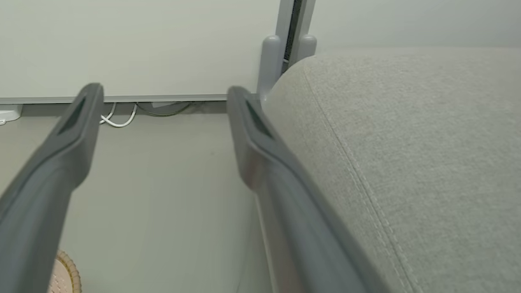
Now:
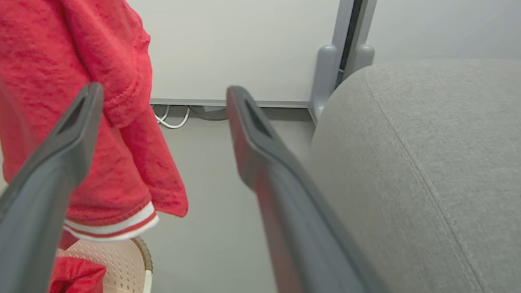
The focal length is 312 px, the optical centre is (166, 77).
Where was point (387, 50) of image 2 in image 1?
[329, 39]
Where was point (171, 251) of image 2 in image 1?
[113, 261]
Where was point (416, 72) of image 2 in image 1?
[354, 62]
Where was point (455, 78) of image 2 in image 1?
[391, 68]
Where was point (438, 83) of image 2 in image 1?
[375, 73]
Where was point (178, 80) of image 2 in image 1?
[122, 76]
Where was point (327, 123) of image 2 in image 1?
[268, 118]
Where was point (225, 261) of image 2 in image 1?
[171, 267]
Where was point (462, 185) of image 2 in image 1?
[401, 187]
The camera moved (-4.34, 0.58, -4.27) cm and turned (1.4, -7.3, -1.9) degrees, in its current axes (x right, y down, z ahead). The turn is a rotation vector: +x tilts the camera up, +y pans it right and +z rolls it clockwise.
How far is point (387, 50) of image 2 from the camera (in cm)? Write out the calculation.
Same point in image 1: (329, 39)
Lens distortion: small
With the camera's turn undone = (329, 39) rotated by (-1.4, 7.3, 1.9) degrees = (384, 51)
Parallax in x = 384 - 387 = -3 px, too small to triangulate
Estimated depth ≈ 69.9 cm
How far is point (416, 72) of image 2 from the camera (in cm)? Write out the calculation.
Same point in image 1: (354, 62)
Lens distortion: too large to triangulate
Estimated depth ≈ 39.9 cm
